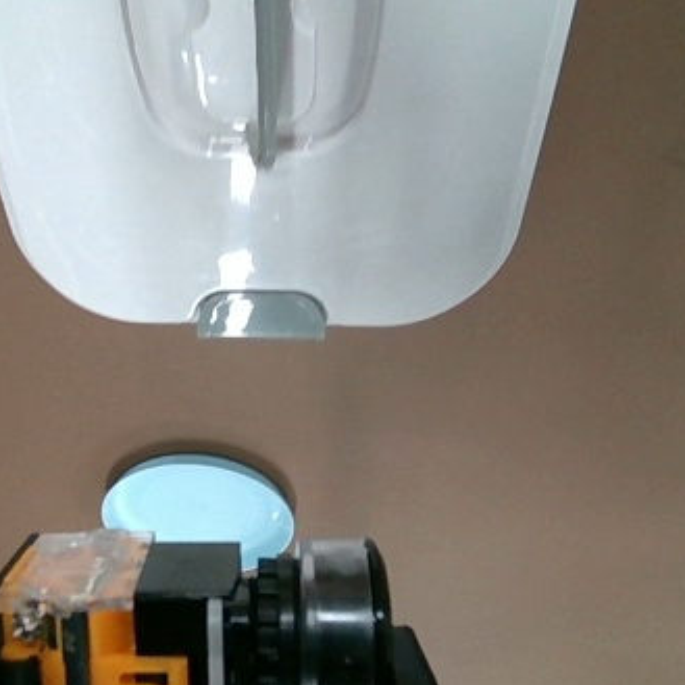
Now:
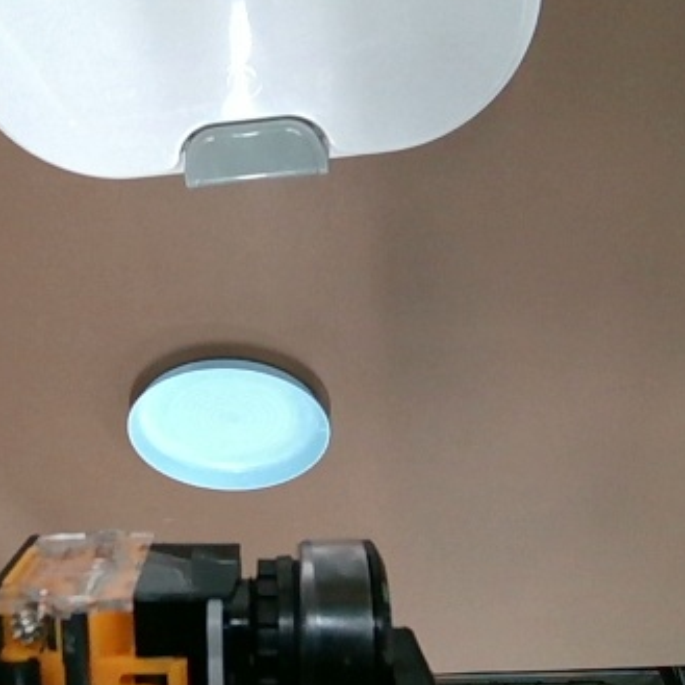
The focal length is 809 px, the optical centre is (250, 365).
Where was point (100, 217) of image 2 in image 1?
[103, 320]
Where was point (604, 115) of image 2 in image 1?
[568, 283]
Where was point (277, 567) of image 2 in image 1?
on the gripper
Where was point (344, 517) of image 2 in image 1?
hidden
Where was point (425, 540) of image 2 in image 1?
hidden
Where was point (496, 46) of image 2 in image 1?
[479, 257]
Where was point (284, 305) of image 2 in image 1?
[263, 413]
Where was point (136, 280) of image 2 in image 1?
[128, 377]
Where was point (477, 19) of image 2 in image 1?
[465, 235]
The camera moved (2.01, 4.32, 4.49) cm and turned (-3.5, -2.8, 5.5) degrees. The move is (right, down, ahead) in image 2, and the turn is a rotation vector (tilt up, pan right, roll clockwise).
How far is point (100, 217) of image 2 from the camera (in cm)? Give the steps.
In image 1: (103, 320)
Lens distortion: small
Corrected for the turn = (103, 320) rotated by (3.5, 2.8, -5.5) degrees = (137, 283)
Shift in y = 283 - 217 = 66 px
Pixels from centre = 283 - 365 = -82 px
Depth = (focal length * move down - pixels from centre * move ahead) / shift = (809 * 4.32 - (-82) * 4.49) / 66 = (3494.88 - (-368.18)) / 66 = 3863.06 / 66 = 58.5 cm
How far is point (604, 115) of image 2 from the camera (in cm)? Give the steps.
In image 1: (568, 283)
Lens distortion: small
Corrected for the turn = (568, 283) rotated by (3.5, 2.8, -5.5) degrees = (606, 197)
Shift in y = 197 - 115 = 82 px
Pixels from centre = 197 - 365 = -168 px
Depth = (focal length * move down - pixels from centre * move ahead) / shift = (809 * 4.32 - (-168) * 4.49) / 82 = (3494.88 - (-754.32)) / 82 = 4249.2 / 82 = 51.8 cm
